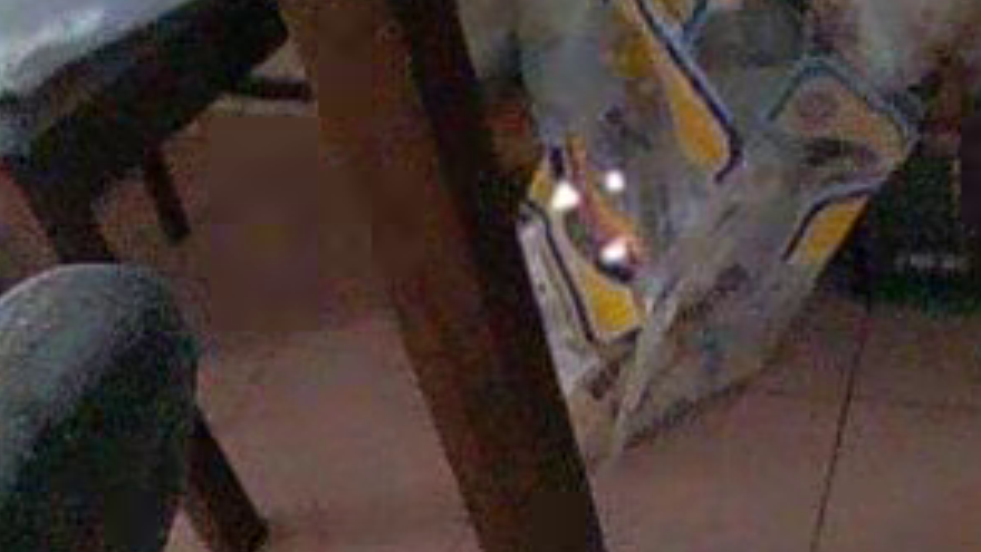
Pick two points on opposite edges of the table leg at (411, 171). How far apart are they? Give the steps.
Actual size: about 7.0 cm
Endpoints: (360, 189), (490, 145)
Size in pixels = sqrt((490 - 360)^2 + (189 - 145)^2) = 137 px
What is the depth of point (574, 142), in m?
1.10
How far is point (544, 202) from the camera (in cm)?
112.1
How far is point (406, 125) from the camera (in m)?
0.65
